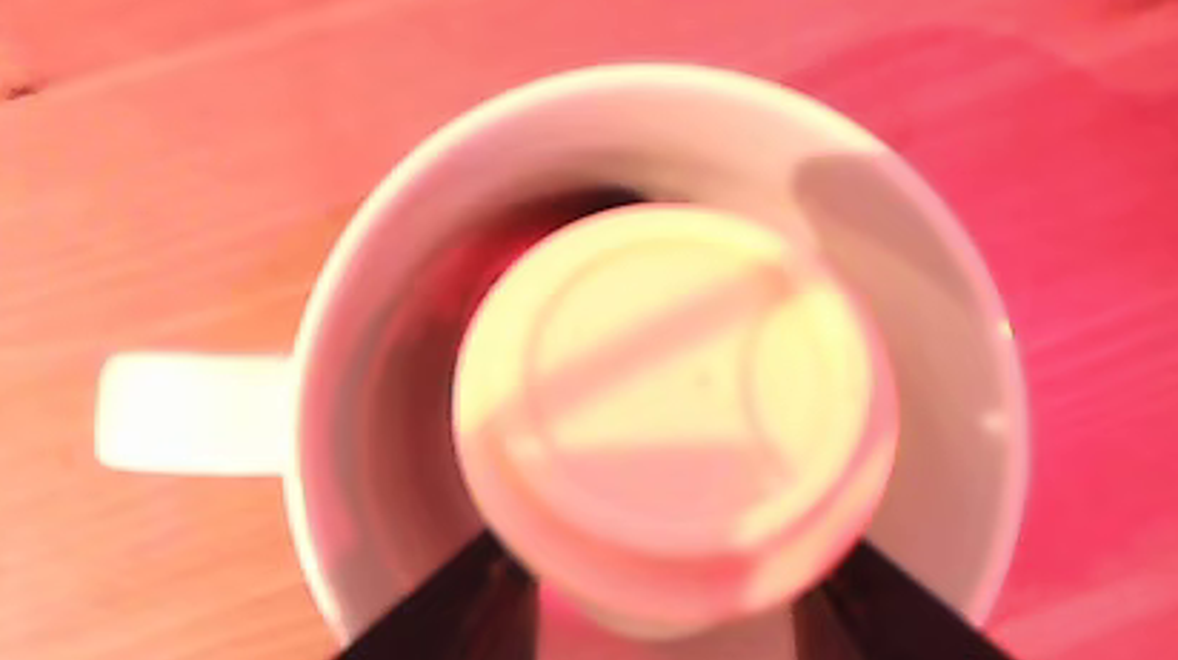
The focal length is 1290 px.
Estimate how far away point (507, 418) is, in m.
0.099
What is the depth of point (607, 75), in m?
0.146
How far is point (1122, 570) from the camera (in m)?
0.224
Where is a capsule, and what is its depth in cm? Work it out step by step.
Pixel: (670, 415)
Edge pixels: (526, 562), (819, 269)
Apparent size = sqrt((819 - 526)**2 + (562 - 269)**2) = 414 px
True size ~ 3.3 cm
Distance = focal length * true size / apparent size = 1290 * 3.3 / 414 = 10.3 cm
